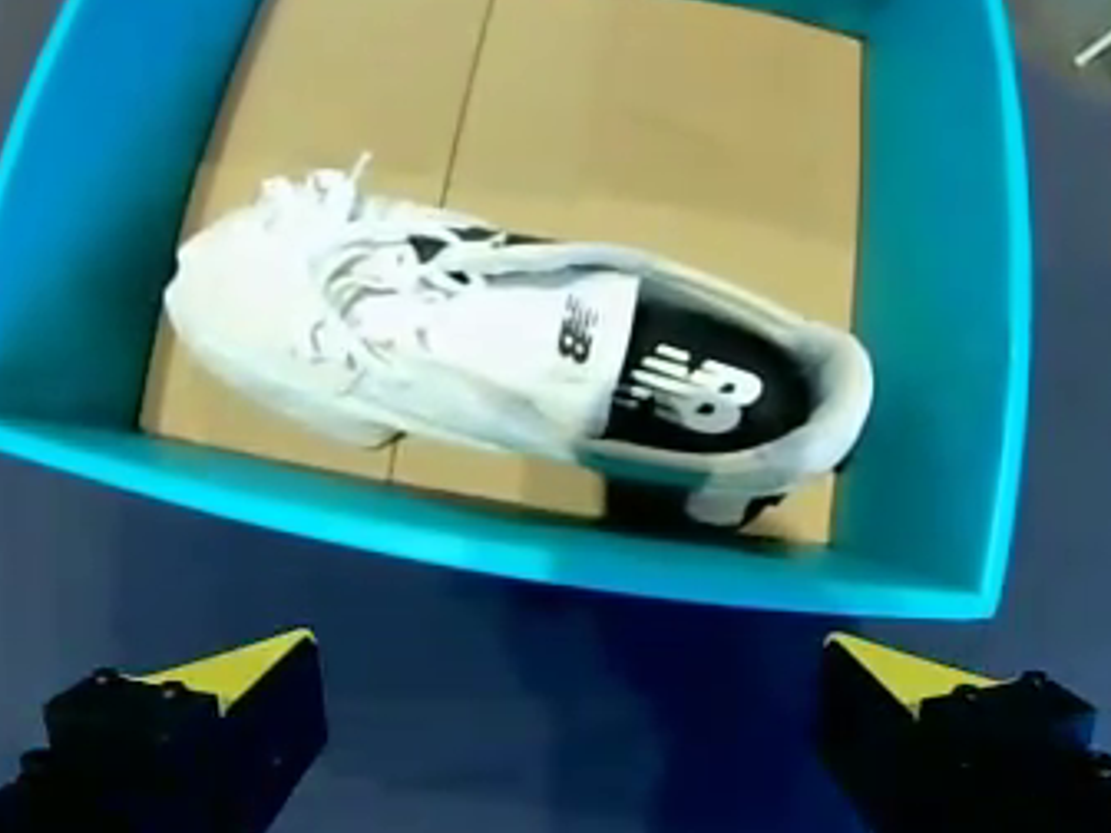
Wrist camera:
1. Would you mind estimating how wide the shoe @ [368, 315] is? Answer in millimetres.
About 72 mm
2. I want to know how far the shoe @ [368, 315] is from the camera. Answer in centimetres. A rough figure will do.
About 24 cm
